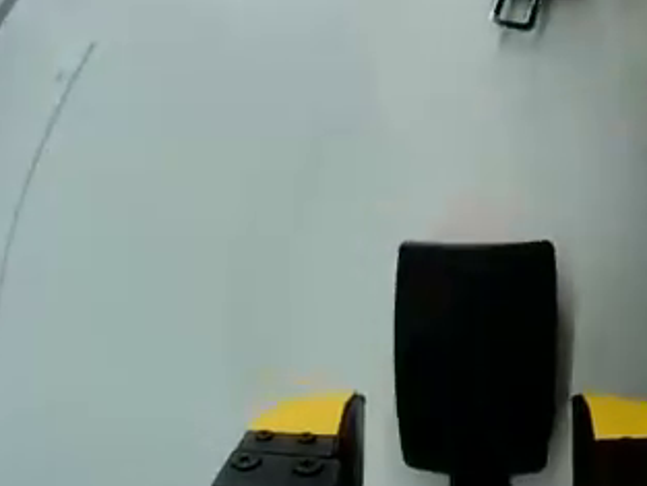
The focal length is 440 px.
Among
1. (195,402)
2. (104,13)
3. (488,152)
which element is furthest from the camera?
(104,13)

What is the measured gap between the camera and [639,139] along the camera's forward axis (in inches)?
5.44

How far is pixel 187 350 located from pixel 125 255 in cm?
6.9

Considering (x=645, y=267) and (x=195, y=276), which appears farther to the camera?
(x=195, y=276)

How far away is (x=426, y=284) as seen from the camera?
12.8 centimetres

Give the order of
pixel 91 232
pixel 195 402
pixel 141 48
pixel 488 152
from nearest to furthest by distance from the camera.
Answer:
pixel 488 152
pixel 195 402
pixel 91 232
pixel 141 48

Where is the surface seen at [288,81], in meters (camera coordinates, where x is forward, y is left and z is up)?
(0.215, 0.021, 0.081)

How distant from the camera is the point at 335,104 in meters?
0.198

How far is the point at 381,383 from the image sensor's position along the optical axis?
0.155 m

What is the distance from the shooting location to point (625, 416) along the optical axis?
7.6cm

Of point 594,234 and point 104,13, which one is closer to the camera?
point 594,234

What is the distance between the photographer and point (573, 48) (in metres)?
0.161

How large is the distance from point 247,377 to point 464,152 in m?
0.130

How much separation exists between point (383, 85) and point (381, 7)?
56 mm

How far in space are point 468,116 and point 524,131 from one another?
0.025 meters

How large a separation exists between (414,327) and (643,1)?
19.9cm

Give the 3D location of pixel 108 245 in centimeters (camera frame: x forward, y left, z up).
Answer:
(23.3, 12.7, -0.5)

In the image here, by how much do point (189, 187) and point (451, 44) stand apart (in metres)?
0.149

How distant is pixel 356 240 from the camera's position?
17.4cm

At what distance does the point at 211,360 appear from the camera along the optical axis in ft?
0.609

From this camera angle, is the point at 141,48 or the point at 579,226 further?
the point at 141,48

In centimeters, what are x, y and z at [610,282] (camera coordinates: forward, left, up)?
(13.1, -10.0, -1.7)

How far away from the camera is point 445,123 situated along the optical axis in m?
0.174
